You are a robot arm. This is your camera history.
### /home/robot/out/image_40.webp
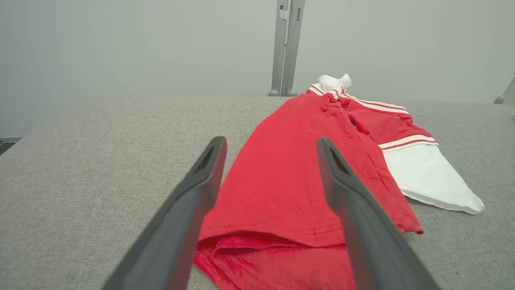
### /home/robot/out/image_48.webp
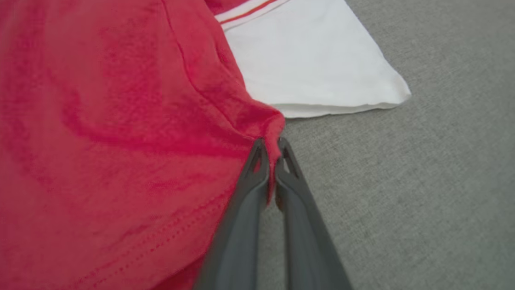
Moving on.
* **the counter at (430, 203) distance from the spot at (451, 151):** 4 cm
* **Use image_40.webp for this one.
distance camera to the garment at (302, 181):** 24 cm
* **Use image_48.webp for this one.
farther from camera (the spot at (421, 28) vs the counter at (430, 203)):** the spot at (421, 28)
